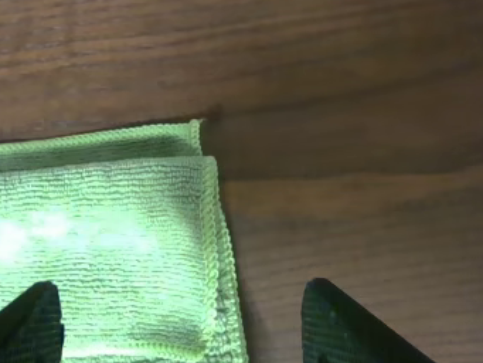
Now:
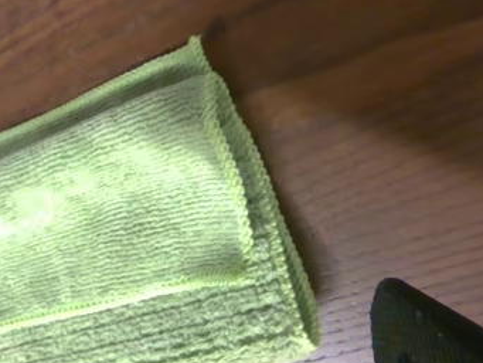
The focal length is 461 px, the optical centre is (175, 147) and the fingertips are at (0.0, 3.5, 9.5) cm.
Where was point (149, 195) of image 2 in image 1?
[116, 254]
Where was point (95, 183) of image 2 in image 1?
[66, 230]
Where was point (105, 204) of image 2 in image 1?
[67, 252]
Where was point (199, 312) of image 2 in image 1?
out of view
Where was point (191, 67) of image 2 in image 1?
[187, 143]
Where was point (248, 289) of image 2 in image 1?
[201, 359]
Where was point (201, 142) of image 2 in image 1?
[190, 221]
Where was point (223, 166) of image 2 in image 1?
[204, 248]
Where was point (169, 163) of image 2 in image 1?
[149, 230]
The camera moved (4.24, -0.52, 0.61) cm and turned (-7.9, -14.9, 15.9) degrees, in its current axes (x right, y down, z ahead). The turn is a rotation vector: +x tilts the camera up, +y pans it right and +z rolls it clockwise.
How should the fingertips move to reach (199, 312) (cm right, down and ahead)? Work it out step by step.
Same point in image 1: out of view, so can't triangulate
Depth ≈ 15.6 cm
Right of the camera = (x - centre x) × depth / focal length = (199 - 175) × 15.6 / 461 = 0.8 cm
Down from the camera = (y - centre y) × depth / focal length = (312 - 147) × 15.6 / 461 = 5.6 cm
From the fingertips = (right, down, depth) - fingertips = (0.8, 5.6, 15.6) - (0.0, 3.5, 9.5) = (0.8, 2.1, 6.1) cm
Between the fingers? no
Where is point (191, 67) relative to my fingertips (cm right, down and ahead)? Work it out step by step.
Same point in image 1: (187, 143)
Lens distortion: small
Without the rotation = (187, 143) rotated by (7.9, 14.9, -15.9) degrees = (299, 57)
Disparity in x = 299 - 191 = 108 px
Pixels from centre = 299 - 175 = 124 px
Depth = (focal length × move right - pixels from centre × move ahead) / disparity = (461 × 4.24 - 124 × 0.61) / 108 = (1954.64 - 75.64) / 108 = 1879 / 108 = 17.4 cm
Right of the camera = (x - centre x) × depth / focal length = (191 - 175) × 17.4 / 461 = 0.6 cm
Down from the camera = (y - centre y) × depth / focal length = (67 - 147) × 17.4 / 461 = -3.0 cm
From the fingertips = (right, down, depth) - fingertips = (0.6, -3.0, 17.4) - (0.0, 3.5, 9.5) = (0.6, -6.5, 7.9) cm
Between the fingers? no
